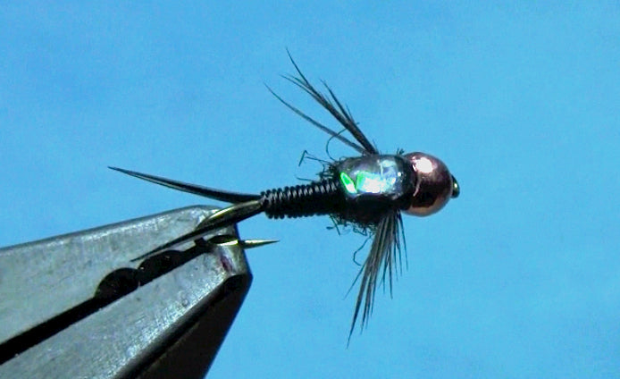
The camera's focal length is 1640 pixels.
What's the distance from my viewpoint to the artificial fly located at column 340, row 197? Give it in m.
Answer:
It's roughly 0.073 metres from the lens.
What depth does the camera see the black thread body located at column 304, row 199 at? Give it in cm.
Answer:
Roughly 7.3 centimetres.
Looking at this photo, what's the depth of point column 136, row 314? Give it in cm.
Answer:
Roughly 6.2 centimetres.
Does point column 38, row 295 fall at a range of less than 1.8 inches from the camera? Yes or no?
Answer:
No
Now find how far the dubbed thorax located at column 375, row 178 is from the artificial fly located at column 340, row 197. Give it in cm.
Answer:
Roughly 0.2 centimetres in a straight line.
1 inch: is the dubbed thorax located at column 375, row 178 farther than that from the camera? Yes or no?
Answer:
Yes
